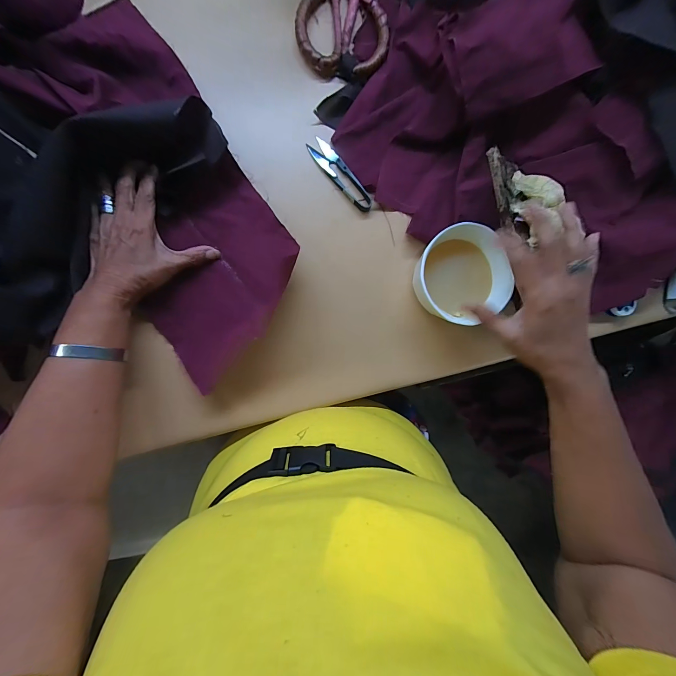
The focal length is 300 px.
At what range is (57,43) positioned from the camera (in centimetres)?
29.0

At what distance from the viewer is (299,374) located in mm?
352

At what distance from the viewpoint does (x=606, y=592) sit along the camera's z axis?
0.22 meters

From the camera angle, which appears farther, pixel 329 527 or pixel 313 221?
pixel 313 221

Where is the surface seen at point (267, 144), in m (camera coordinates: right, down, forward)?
(-0.078, -0.214, 0.335)

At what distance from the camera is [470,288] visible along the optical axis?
1.145 feet

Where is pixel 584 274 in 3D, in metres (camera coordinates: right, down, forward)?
(0.209, -0.054, 0.257)

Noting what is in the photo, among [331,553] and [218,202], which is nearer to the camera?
[331,553]

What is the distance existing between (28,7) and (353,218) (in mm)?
350

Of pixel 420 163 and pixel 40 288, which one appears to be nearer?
pixel 40 288

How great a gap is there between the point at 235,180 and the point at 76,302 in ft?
0.64

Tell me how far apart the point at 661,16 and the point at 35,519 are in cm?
70.3

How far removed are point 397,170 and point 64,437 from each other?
16.07 inches

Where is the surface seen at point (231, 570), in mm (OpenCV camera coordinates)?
(-58, 126, 164)

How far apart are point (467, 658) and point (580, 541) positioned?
0.674 ft

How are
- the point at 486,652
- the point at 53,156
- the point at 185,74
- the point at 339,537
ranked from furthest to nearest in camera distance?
the point at 185,74
the point at 53,156
the point at 339,537
the point at 486,652

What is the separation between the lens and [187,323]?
333 mm

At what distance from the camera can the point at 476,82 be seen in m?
0.30

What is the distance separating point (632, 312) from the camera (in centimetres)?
38.8

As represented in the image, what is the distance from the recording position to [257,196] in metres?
0.33

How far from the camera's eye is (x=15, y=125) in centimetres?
26.3

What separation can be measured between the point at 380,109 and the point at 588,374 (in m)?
0.34

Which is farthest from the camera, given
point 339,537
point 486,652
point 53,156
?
point 53,156
